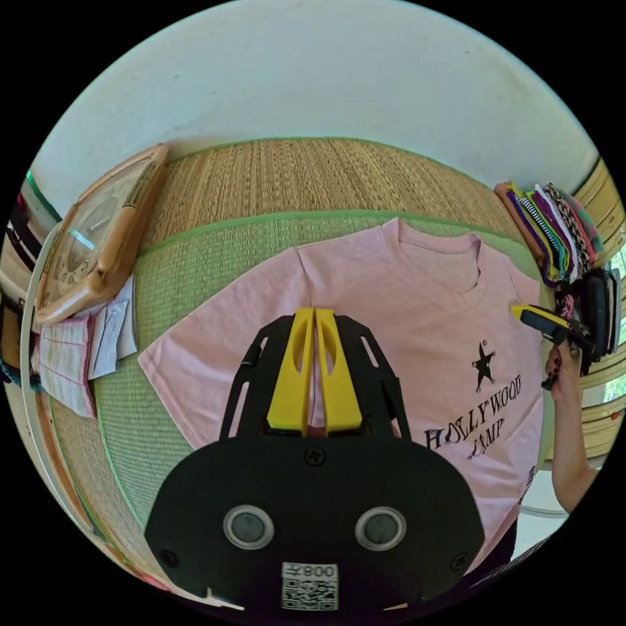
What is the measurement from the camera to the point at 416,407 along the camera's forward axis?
20.9cm

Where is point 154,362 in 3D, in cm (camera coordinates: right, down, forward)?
(-21.4, 5.8, 18.2)

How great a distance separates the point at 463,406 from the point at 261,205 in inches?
18.28

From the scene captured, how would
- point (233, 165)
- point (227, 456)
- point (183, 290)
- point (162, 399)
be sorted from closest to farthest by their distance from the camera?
point (227, 456)
point (162, 399)
point (183, 290)
point (233, 165)

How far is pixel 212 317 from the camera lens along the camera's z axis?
209 mm

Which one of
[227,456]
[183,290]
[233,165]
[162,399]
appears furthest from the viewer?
[233,165]

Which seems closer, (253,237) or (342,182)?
(253,237)

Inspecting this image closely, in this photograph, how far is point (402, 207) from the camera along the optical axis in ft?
1.001

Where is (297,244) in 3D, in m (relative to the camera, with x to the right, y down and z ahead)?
(-0.028, -0.105, 0.248)

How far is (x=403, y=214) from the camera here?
0.296 m

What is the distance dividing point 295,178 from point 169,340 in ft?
1.138

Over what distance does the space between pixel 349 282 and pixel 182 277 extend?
0.238 m

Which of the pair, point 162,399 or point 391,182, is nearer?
point 162,399

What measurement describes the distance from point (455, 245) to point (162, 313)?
0.527m

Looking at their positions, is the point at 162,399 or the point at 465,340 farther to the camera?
the point at 465,340

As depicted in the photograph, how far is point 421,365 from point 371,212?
0.261m

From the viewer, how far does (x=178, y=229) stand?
23.9 centimetres

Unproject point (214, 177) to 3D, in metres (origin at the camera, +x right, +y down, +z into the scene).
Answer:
(-0.210, -0.291, 0.276)

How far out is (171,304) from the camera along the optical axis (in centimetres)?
20.8

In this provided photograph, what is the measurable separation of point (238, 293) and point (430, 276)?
29.0 centimetres

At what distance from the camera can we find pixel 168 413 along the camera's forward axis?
17.3cm

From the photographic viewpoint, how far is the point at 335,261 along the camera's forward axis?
242 millimetres

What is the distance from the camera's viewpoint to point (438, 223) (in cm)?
30.8
